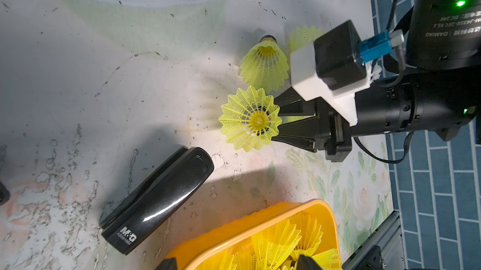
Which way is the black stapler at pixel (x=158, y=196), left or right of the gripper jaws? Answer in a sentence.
With respect to the fingers, the black stapler at pixel (x=158, y=196) is located on the left.
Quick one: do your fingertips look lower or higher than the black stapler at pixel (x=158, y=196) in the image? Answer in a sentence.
In the image, the fingertips appear lower than the black stapler at pixel (x=158, y=196).
